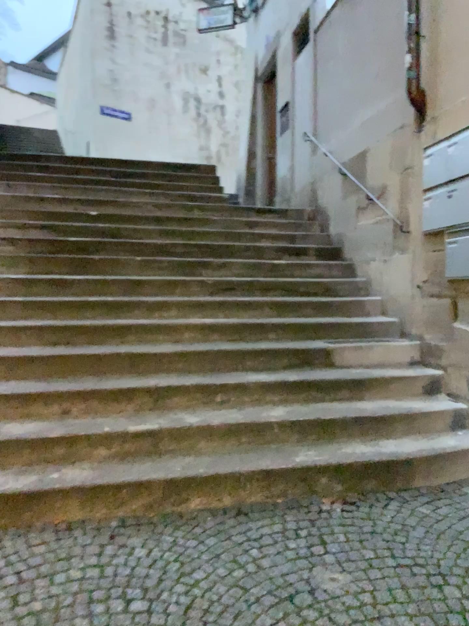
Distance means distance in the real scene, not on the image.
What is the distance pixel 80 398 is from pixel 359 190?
321 centimetres

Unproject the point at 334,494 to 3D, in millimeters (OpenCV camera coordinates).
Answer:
(518, 962, 2686)

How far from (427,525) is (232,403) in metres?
1.24

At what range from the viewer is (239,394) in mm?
3252

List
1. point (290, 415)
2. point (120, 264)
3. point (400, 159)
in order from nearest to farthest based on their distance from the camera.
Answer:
point (290, 415)
point (400, 159)
point (120, 264)

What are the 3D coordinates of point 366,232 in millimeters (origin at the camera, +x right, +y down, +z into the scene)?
(1184, -657, 4668)

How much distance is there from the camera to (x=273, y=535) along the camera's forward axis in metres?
2.32

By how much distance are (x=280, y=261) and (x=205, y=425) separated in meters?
2.30

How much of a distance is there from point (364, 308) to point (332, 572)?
8.59 ft

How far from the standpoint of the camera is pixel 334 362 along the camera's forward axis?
12.0 feet

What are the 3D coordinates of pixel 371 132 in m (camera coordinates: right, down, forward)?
(1.23, -1.56, 4.69)

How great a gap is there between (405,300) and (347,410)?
1.31 metres

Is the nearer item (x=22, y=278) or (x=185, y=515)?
(x=185, y=515)

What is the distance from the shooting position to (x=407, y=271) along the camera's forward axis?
3.93 m

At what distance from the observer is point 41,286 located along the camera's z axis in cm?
403

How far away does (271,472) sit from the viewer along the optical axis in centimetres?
276

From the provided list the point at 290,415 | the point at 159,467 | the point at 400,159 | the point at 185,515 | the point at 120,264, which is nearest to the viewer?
the point at 185,515

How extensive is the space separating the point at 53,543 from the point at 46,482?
0.36 m

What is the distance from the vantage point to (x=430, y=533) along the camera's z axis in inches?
92.8

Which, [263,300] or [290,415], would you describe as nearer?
[290,415]

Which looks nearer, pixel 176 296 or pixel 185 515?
pixel 185 515

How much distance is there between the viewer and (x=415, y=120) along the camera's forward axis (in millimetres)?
4121

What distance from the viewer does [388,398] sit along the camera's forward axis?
11.0ft
